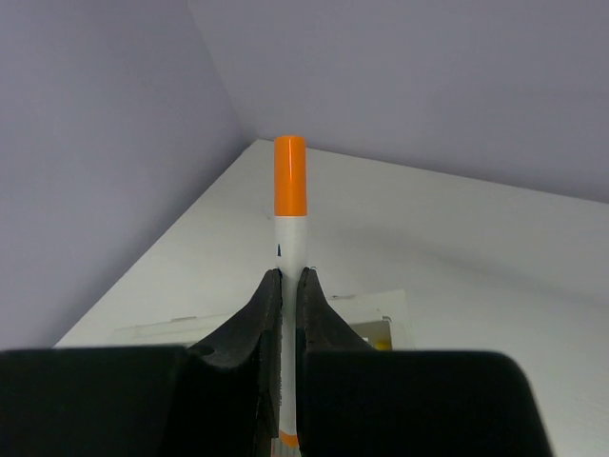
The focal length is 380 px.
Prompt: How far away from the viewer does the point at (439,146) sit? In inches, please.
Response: About 17.1 inches

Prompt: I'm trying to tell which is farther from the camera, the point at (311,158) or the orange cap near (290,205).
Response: The point at (311,158)

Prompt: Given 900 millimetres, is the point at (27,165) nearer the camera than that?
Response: Yes

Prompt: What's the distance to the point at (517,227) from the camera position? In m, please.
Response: About 0.365 metres

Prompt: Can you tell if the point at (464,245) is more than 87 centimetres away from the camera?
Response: No

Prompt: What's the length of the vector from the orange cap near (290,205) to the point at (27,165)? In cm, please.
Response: About 37.5 centimetres

